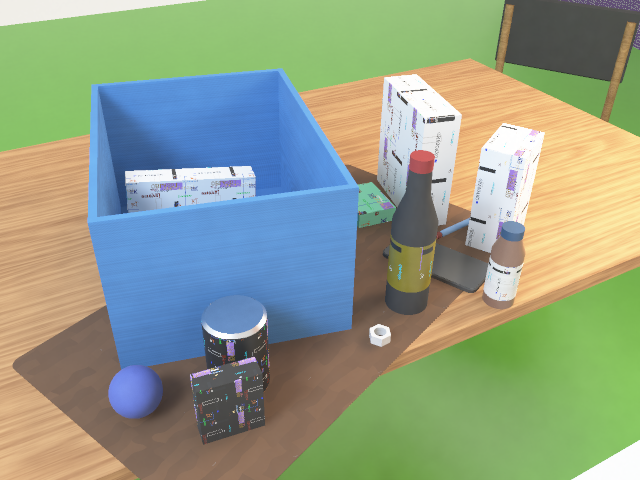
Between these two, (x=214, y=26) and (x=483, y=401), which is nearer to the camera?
(x=483, y=401)

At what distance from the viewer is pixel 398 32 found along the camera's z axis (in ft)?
14.994

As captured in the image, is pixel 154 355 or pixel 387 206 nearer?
pixel 154 355

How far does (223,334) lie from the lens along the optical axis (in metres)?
0.706

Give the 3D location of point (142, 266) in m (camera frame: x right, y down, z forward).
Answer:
(-0.200, 0.030, 0.731)

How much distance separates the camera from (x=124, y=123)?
1.037 metres

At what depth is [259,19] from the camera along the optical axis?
15.707 feet

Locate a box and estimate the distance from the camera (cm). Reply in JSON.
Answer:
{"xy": [228, 399], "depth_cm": 69.4}

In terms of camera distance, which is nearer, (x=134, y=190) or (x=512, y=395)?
(x=134, y=190)

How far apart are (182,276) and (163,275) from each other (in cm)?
2.2

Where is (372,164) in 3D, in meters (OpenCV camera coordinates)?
(0.102, -0.147, 1.263)

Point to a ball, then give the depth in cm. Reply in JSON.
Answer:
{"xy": [135, 391], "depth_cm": 71.3}

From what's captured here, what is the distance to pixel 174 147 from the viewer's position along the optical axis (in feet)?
3.551

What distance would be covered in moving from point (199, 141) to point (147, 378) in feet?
1.588

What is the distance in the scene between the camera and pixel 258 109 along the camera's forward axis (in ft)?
3.560

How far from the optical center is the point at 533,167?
39.07 inches

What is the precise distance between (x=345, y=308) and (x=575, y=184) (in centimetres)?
59.9

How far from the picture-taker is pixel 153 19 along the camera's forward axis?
475.6cm

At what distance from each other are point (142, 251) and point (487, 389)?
1.380m
